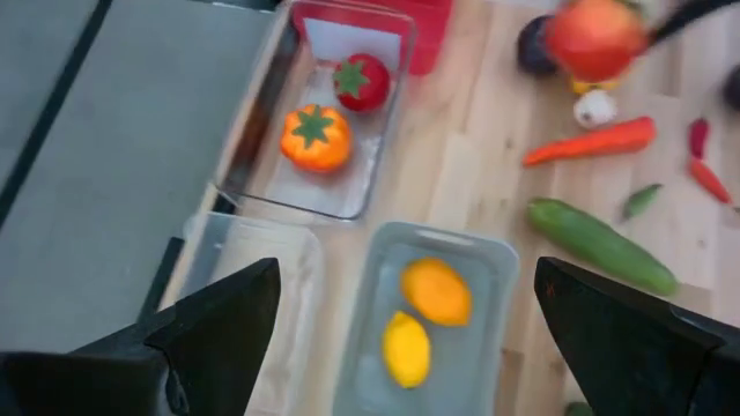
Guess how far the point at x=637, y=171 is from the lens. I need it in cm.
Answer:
43.2 centimeters
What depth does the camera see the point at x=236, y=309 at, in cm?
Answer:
8.0 centimeters
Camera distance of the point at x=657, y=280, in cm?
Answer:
37.0 centimeters
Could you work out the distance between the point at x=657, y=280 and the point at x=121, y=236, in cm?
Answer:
155.4 centimeters
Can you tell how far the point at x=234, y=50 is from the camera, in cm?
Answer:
153.6 centimeters
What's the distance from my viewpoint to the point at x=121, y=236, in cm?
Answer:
135.6 centimeters
